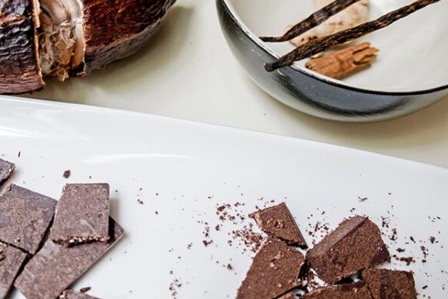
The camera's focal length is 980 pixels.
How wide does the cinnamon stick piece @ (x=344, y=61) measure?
about 15 mm
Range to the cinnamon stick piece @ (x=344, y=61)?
about 531 mm
